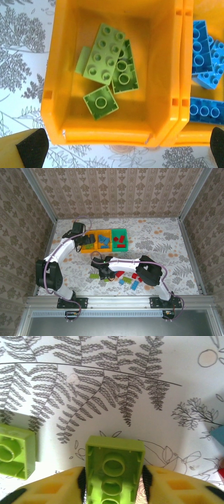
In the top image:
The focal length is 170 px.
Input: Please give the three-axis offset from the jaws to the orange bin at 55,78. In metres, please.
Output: Left 0.061 m; up 0.006 m; forward 0.057 m.
